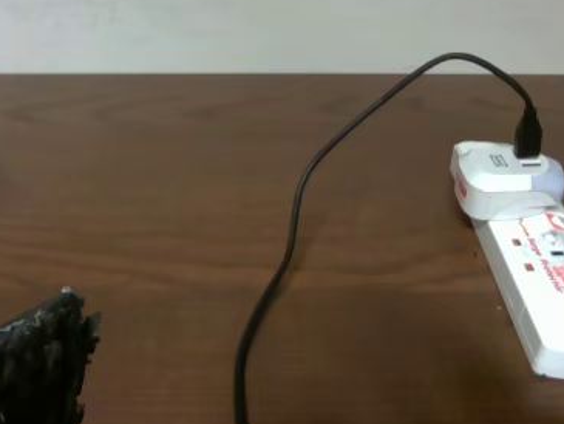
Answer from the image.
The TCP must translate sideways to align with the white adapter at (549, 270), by 13 cm to the right.
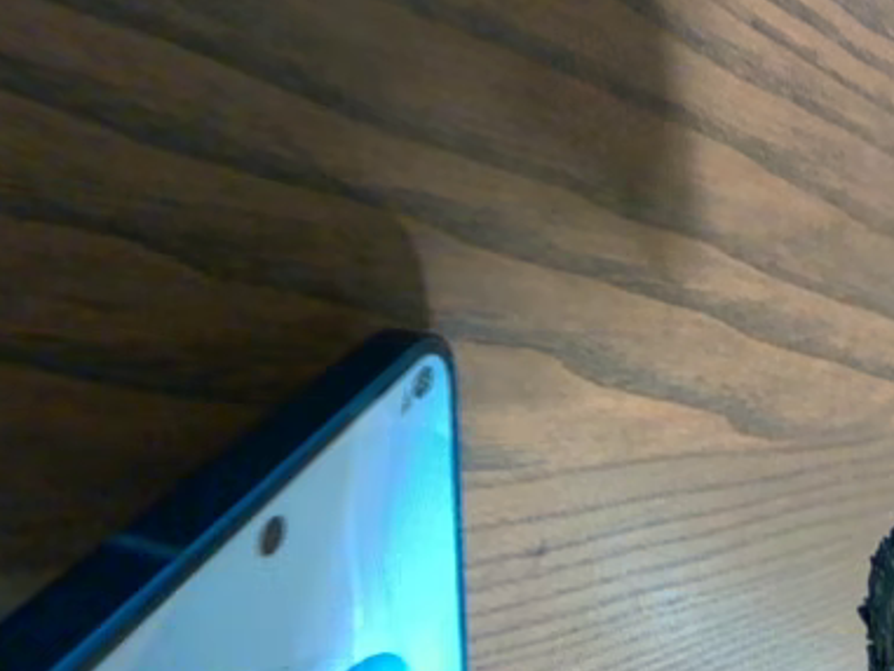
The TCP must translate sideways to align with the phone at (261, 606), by 3 cm to the left.
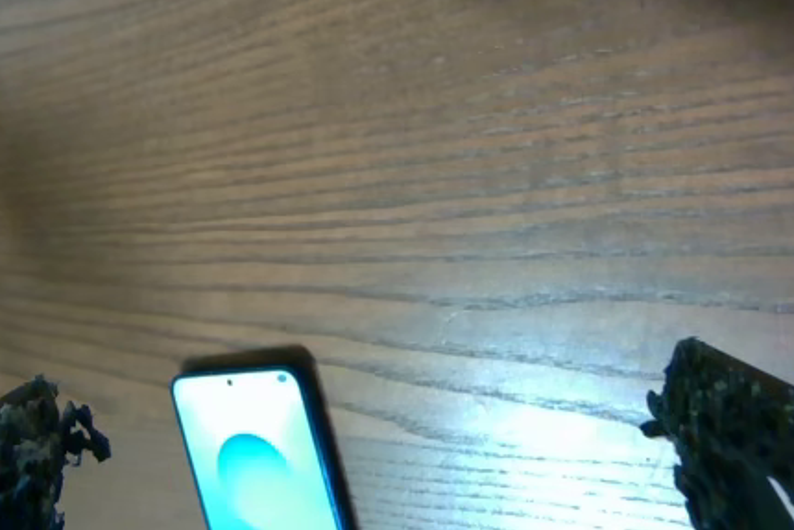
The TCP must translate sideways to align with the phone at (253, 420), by 4 cm to the left.
